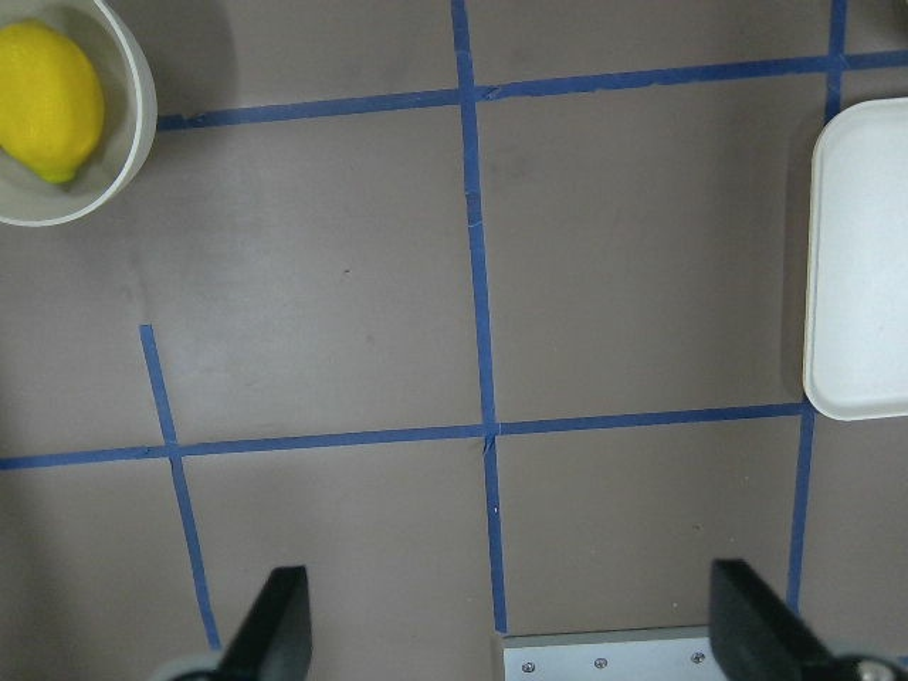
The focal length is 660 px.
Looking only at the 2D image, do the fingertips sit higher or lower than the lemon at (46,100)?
lower

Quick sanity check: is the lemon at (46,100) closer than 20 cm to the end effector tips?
no

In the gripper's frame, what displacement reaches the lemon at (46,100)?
left: 25.3 cm, then up: 17.2 cm, then forward: 24.3 cm

